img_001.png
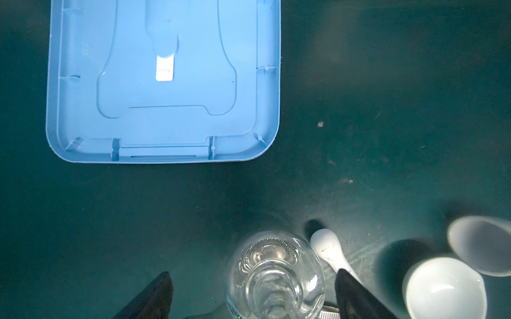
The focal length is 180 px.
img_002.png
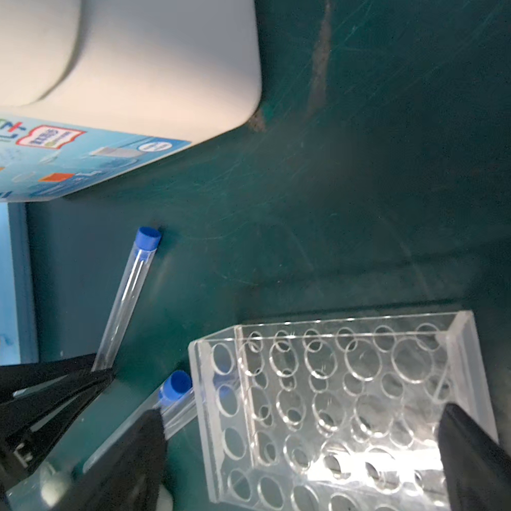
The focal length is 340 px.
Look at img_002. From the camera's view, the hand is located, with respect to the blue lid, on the right.
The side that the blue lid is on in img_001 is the left.
